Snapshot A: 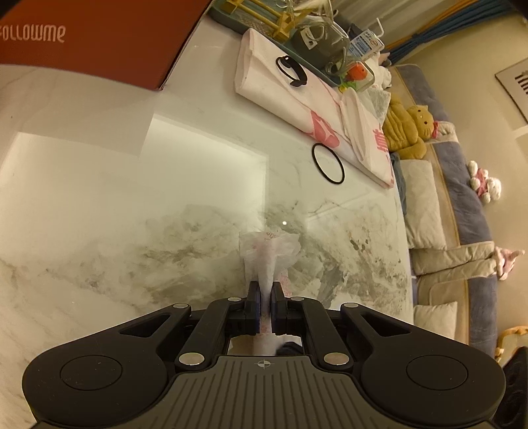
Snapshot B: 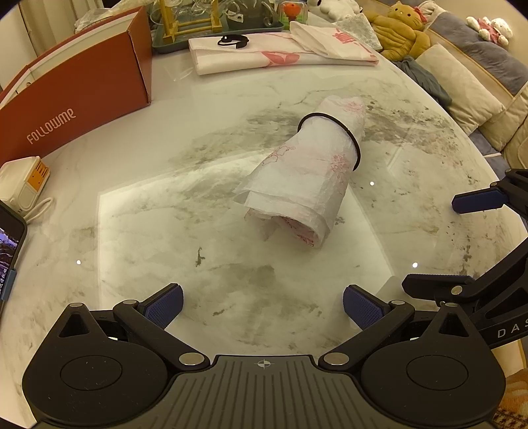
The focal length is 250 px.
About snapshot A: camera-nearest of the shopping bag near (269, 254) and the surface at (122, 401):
surface at (122, 401)
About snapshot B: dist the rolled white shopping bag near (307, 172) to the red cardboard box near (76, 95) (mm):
272
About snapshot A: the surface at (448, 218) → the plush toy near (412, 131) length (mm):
540
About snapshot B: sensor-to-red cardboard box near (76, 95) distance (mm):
191
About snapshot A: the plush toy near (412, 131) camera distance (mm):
1169
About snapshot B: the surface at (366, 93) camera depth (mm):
268
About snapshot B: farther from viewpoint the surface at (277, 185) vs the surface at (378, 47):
surface at (378, 47)
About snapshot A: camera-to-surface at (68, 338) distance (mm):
96
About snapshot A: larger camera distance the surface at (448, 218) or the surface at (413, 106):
surface at (413, 106)
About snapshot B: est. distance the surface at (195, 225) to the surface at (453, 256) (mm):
217
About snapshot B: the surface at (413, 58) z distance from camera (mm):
908
